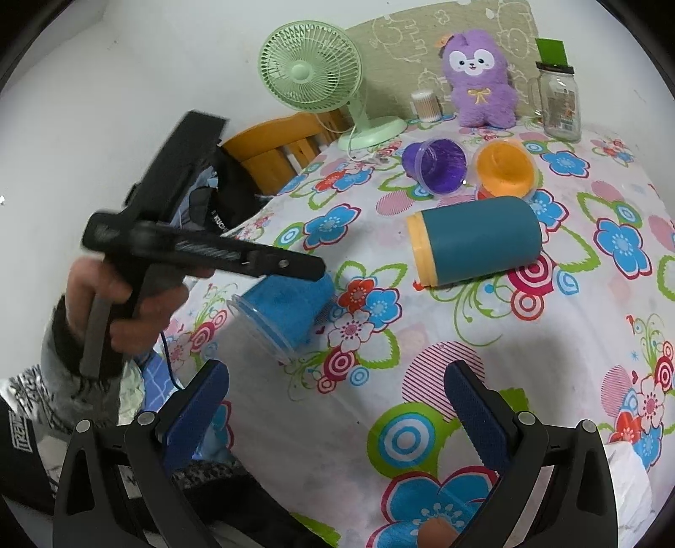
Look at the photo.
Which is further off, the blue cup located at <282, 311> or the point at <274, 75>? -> The point at <274, 75>.
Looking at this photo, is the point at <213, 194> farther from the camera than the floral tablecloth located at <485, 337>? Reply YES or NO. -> YES.
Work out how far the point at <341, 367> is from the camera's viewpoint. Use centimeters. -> Around 20.6 cm.
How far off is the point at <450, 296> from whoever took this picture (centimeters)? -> Around 20.3 cm.
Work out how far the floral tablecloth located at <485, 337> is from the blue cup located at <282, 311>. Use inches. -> Around 6.1 in.
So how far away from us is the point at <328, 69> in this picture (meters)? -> Around 0.345 m.
